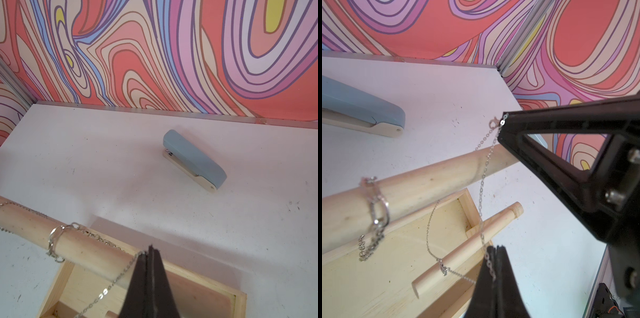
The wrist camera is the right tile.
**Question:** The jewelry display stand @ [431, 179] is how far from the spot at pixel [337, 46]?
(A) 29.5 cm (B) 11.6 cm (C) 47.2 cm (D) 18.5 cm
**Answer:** (C)

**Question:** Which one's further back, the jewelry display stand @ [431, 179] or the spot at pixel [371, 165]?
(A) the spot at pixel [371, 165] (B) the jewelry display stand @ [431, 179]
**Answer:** (A)

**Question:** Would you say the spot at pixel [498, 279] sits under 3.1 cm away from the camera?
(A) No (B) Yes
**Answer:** (A)

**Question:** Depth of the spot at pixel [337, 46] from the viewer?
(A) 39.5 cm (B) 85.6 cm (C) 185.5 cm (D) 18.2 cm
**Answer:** (A)

